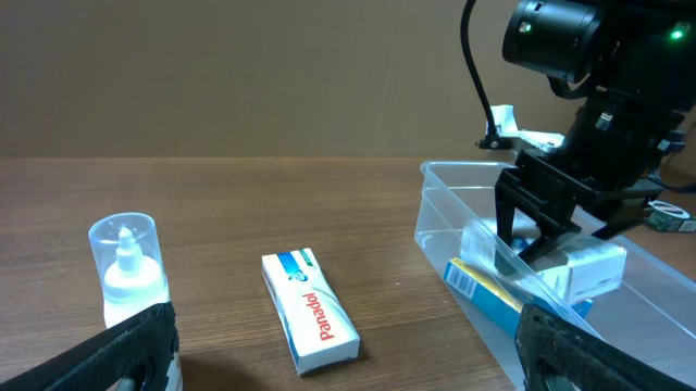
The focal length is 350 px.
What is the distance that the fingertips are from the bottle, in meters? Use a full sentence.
Distance from the claw tips to the bottle is estimated at 0.144 m.

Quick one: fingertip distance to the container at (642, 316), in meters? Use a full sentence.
The container at (642, 316) lies roughly 0.329 m from the fingertips.

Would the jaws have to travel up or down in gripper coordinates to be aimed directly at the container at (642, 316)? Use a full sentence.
To aim directly at the container at (642, 316), the end effector must shift, in its own frame, down.

